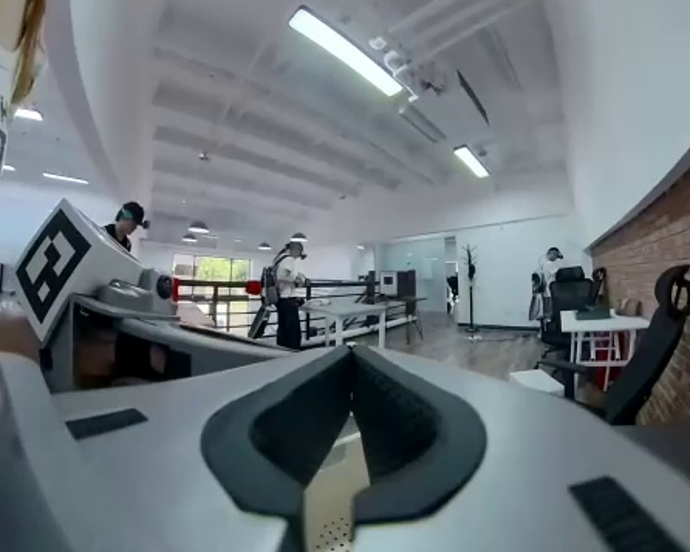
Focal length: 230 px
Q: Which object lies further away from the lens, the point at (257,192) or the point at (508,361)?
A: point at (257,192)
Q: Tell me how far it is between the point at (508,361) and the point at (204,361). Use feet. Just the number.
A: 11.6
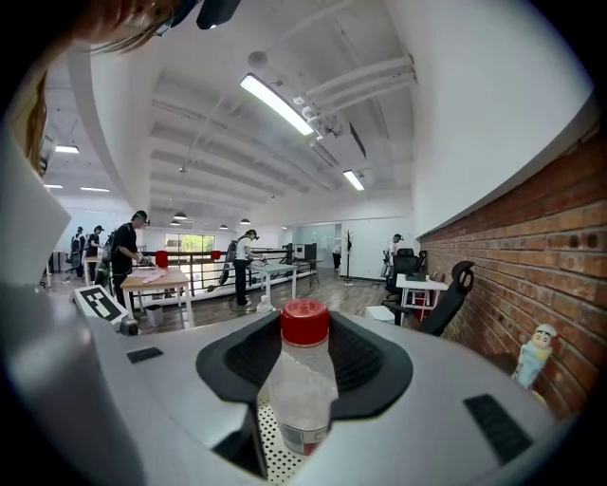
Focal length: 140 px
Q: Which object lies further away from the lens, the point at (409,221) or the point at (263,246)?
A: point at (263,246)
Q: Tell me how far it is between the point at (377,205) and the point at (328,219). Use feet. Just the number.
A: 6.2
